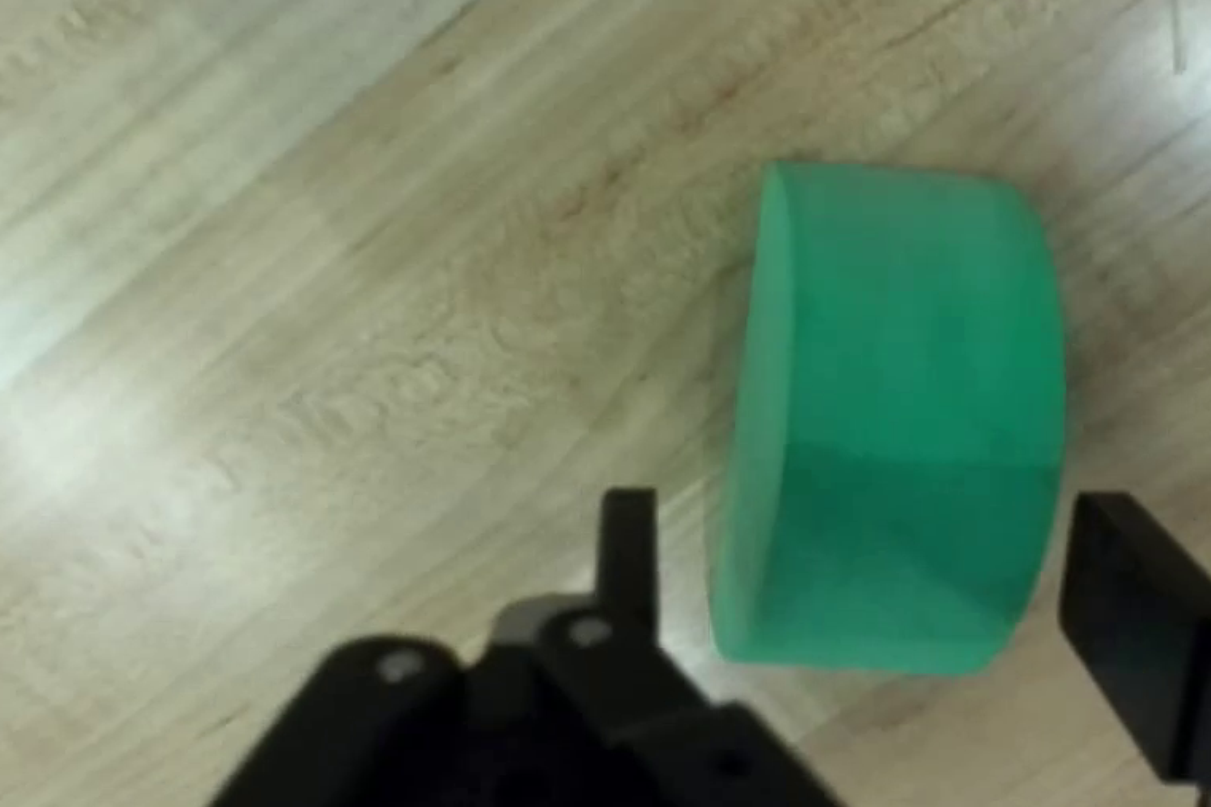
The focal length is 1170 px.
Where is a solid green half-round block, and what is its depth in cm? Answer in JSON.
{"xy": [895, 441], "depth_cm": 14.8}
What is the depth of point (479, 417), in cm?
20.3
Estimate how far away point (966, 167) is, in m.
0.188
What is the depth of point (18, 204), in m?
0.189
